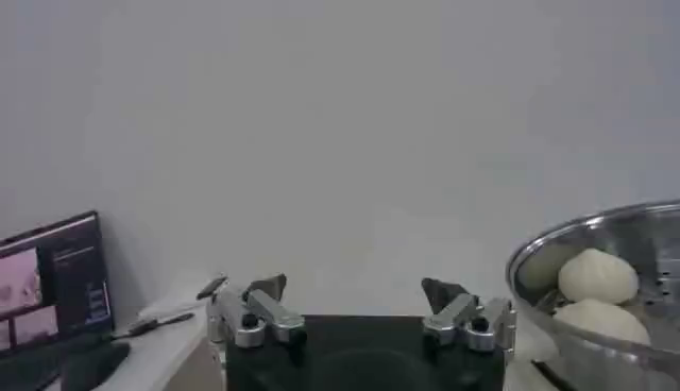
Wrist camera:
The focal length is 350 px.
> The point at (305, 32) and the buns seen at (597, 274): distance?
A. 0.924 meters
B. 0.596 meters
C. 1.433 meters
B
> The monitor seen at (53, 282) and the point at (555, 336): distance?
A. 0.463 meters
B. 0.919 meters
B
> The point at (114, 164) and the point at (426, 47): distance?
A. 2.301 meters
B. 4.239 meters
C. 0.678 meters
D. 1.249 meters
C
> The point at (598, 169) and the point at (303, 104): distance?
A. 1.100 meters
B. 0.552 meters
B
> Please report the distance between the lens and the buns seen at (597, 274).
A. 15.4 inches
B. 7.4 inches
A
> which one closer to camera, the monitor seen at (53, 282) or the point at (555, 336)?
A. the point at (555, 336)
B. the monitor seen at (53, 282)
A
